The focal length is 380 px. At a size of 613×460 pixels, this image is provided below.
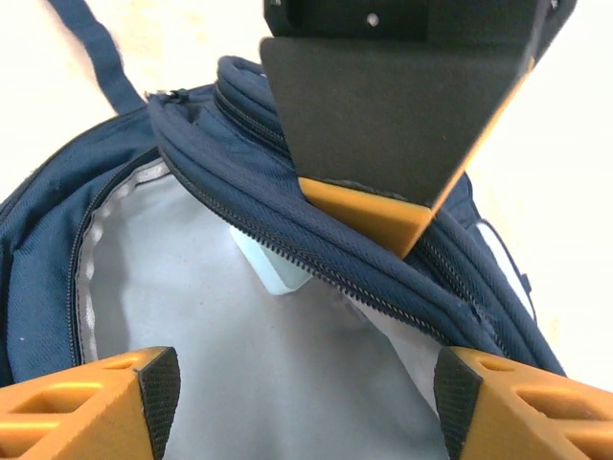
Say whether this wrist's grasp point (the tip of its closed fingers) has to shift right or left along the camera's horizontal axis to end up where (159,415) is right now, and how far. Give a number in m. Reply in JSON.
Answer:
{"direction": "left", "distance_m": 0.033}

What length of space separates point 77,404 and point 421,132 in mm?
87

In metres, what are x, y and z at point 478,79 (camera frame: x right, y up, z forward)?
(0.031, 0.027, 0.067)

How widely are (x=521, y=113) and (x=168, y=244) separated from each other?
60.2cm

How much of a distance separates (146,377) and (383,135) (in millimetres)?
71

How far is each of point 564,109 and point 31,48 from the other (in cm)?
64.3

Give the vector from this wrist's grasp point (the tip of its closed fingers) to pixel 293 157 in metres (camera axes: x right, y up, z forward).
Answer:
(-0.003, 0.052, 0.004)

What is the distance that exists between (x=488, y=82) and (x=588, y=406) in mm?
59

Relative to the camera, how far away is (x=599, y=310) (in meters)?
0.54

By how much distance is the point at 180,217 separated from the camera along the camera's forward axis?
0.740ft

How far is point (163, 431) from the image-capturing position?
0.286 feet

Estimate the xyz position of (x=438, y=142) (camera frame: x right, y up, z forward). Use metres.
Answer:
(0.027, 0.017, 0.076)

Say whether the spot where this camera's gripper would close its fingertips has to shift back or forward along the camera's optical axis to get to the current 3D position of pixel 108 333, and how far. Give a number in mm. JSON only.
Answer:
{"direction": "forward", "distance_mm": 91}

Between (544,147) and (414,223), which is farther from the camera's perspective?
(544,147)

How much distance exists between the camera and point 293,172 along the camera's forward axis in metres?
0.11

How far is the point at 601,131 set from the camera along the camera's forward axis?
515 mm

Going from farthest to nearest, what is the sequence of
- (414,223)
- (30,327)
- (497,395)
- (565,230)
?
(565,230) → (30,327) → (414,223) → (497,395)

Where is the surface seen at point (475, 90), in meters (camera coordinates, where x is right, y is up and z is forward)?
(0.031, 0.025, 0.068)

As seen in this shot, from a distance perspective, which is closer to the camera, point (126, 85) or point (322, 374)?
point (322, 374)

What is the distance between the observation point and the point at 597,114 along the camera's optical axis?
0.52 metres

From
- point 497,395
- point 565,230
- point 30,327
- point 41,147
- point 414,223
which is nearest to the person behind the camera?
point 497,395

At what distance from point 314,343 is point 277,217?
0.17m

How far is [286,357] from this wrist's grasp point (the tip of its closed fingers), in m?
0.15

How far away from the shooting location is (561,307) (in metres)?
0.54

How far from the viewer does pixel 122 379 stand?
2.83 inches

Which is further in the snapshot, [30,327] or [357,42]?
[30,327]

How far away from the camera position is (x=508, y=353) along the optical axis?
101mm
